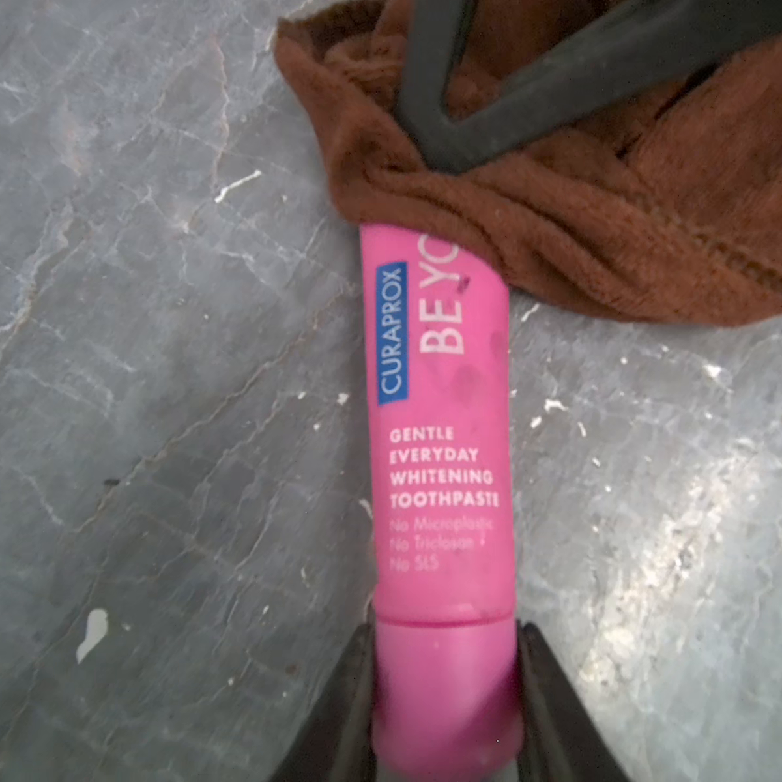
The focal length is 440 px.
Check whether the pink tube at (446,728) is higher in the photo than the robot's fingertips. No.
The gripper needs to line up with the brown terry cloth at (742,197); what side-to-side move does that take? Right 7.7 cm.
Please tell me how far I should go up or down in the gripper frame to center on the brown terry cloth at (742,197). Up 8.0 cm.
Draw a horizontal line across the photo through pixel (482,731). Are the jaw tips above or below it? Above.
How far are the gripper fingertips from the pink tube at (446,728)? 2.3 cm.
